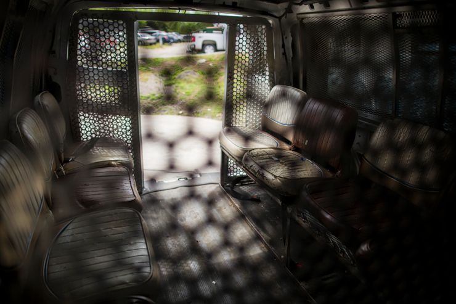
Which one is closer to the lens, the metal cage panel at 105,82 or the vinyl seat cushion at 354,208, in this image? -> vinyl seat cushion
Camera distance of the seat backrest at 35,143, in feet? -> 7.2
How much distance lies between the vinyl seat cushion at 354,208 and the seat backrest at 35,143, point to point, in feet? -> 4.7
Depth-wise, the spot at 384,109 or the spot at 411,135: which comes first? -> spot at 411,135
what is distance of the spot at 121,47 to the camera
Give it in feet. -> 9.8
